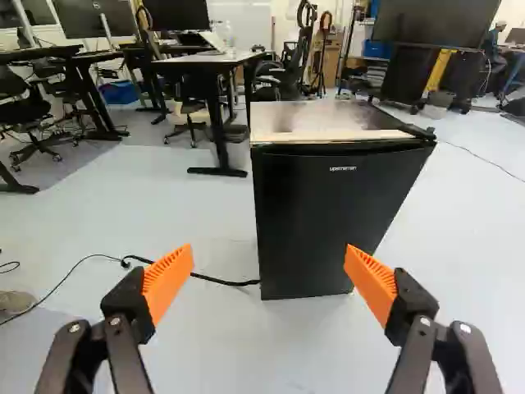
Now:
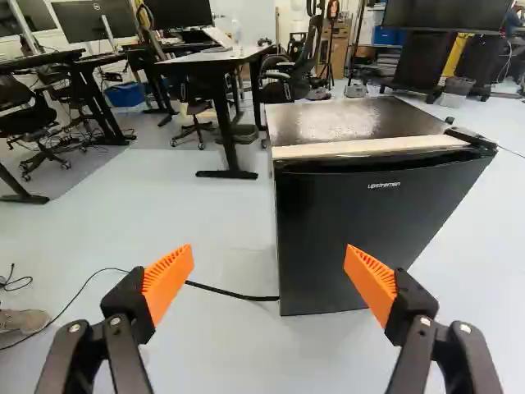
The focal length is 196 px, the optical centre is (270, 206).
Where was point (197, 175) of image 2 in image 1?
[188, 171]
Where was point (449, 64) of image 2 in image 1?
[432, 78]
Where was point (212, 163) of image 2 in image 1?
[203, 161]
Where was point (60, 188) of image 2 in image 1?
[50, 179]
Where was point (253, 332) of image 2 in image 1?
[234, 313]
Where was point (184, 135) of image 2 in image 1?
[177, 133]
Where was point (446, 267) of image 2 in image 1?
[416, 259]
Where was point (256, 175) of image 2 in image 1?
[245, 173]
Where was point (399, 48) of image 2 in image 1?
[386, 61]
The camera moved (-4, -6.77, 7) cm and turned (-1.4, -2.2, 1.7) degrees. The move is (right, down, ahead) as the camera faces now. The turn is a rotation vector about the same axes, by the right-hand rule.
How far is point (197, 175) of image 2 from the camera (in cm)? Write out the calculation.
Match in image 1: (188, 171)
Lens distortion: small
With the camera's turn undone = (188, 171) rotated by (1.4, 2.2, -1.7) degrees = (195, 169)
Disparity in y = 169 - 175 = -6 px, too small to triangulate
Estimated depth: about 179.2 cm
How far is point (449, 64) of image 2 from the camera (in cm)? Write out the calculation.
Match in image 1: (432, 78)
Lens distortion: too large to triangulate
Estimated depth: about 321.0 cm
